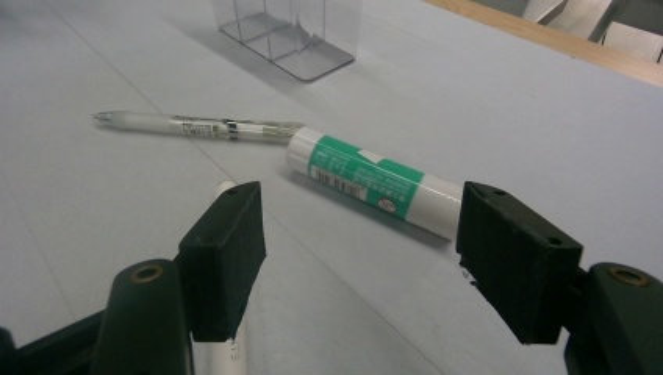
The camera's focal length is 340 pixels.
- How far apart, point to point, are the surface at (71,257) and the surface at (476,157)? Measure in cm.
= 22.6
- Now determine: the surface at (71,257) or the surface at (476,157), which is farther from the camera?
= surface at (476,157)
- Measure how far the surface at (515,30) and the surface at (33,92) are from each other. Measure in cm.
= 45.3
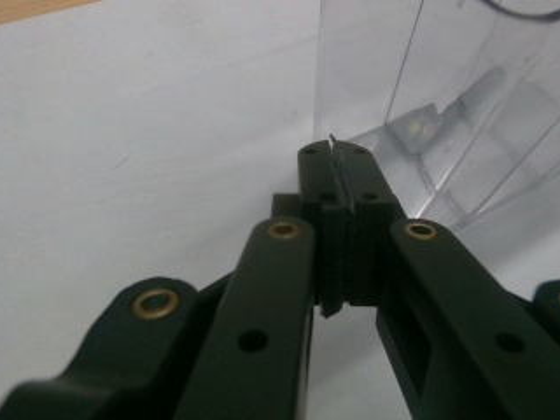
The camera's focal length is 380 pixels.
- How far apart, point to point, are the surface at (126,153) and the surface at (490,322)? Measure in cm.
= 15.2
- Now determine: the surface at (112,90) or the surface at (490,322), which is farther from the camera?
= surface at (112,90)
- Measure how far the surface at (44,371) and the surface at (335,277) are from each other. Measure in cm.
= 9.8
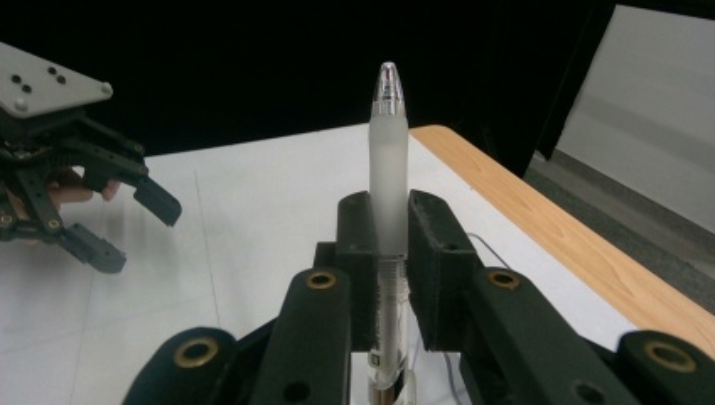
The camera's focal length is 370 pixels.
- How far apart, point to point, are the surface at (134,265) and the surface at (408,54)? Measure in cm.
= 100.2
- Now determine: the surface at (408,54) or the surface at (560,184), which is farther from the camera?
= surface at (560,184)
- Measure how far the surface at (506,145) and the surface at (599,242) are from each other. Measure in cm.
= 100.1
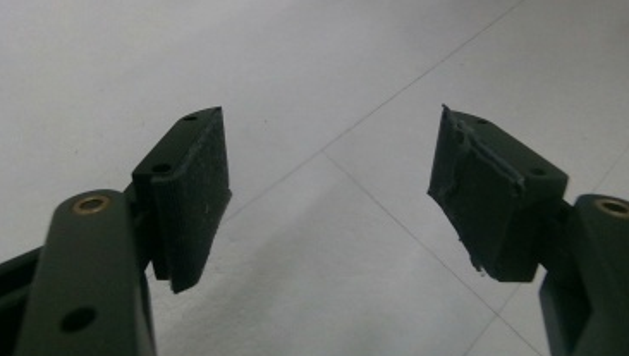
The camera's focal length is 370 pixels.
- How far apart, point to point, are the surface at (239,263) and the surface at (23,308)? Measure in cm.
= 7.6
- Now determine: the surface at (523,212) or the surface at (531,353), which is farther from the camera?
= surface at (531,353)
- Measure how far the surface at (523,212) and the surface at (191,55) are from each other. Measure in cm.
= 16.9
